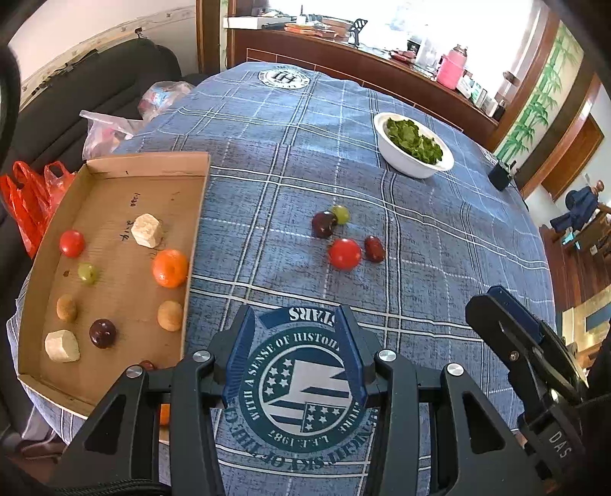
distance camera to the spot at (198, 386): 0.06m
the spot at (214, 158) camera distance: 0.30m
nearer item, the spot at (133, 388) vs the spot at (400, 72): the spot at (133, 388)
